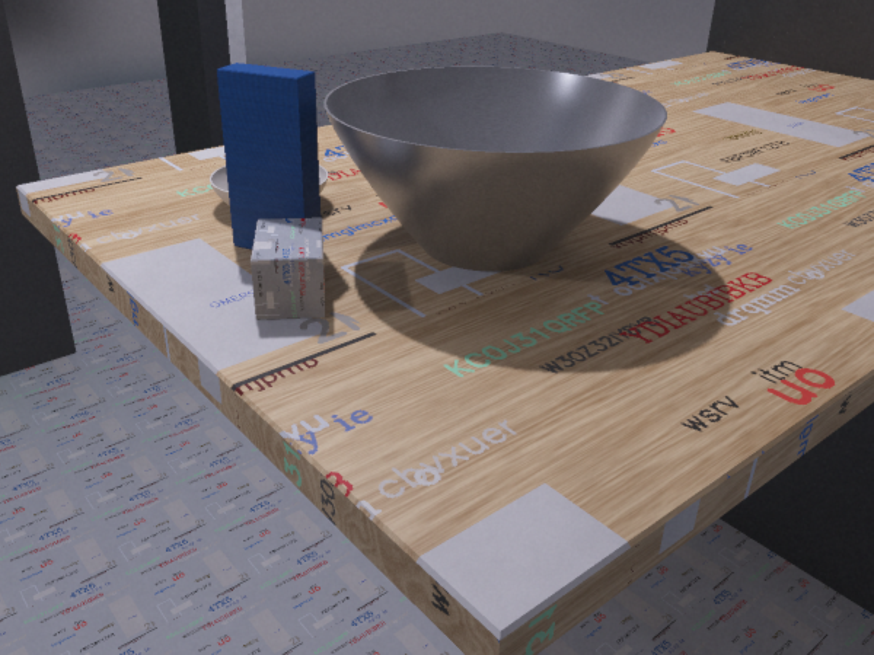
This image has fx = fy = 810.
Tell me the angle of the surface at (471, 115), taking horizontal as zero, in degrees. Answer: 58
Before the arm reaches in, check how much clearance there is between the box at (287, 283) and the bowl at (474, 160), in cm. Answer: 4.2
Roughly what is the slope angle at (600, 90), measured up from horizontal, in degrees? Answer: 69
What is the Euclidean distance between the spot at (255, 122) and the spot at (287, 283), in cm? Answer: 13.1
